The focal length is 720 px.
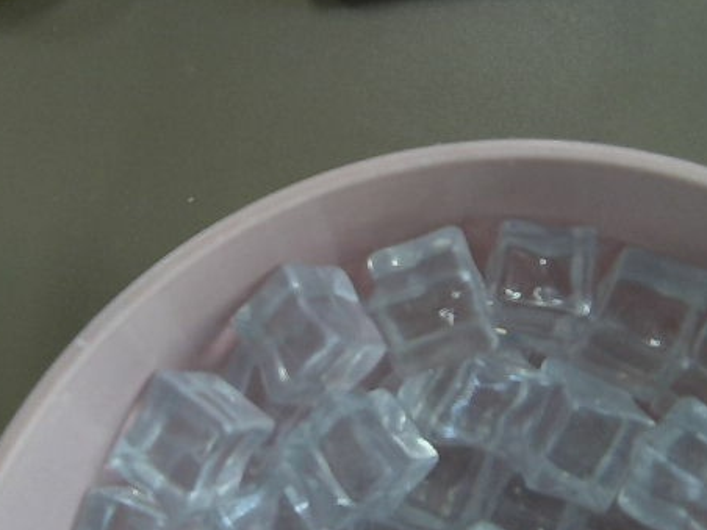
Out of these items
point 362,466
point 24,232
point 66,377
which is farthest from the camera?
point 24,232

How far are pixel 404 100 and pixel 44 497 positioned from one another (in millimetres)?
154

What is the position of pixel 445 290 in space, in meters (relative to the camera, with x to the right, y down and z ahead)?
(0.020, 0.005, 0.157)

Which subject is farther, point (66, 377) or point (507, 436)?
point (507, 436)

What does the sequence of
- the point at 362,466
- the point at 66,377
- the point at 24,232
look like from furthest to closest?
the point at 24,232
the point at 362,466
the point at 66,377

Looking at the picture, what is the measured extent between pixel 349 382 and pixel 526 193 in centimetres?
5.5

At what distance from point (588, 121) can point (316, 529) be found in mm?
150

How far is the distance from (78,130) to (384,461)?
0.145m

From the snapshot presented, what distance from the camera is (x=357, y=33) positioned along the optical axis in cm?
23.4

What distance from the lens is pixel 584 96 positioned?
0.231 m

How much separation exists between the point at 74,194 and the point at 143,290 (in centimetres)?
10.4

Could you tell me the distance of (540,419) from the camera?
0.159 meters

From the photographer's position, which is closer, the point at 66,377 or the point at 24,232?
the point at 66,377

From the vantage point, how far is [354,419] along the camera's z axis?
0.159m

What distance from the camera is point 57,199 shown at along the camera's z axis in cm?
22.5

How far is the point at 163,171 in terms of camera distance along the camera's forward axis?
0.226 meters

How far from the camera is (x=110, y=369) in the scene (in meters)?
0.140

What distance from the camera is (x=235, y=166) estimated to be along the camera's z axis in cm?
22.7

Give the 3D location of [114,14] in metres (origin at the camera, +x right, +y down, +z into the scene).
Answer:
(-0.078, -0.082, 0.234)

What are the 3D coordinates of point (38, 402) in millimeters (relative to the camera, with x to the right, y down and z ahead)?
(-57, 25, 130)

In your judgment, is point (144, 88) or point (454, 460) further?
point (144, 88)

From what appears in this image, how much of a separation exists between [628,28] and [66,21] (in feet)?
0.597

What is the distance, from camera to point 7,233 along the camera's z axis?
0.223 metres
